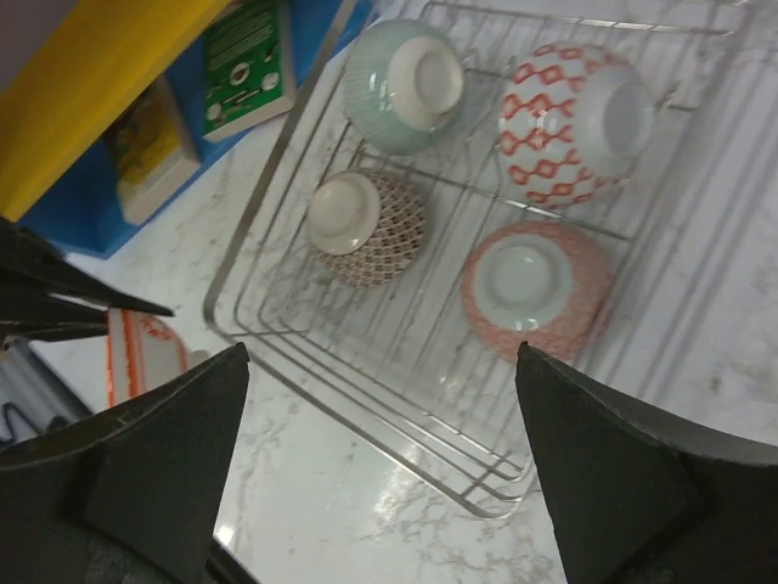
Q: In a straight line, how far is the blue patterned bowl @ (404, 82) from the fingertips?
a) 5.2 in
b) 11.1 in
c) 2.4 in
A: b
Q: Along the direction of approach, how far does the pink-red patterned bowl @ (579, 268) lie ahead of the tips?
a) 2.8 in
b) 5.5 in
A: b
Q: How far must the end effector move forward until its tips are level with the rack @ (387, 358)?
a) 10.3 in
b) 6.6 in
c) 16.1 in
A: b
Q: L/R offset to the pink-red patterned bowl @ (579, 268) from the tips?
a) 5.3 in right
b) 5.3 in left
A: a
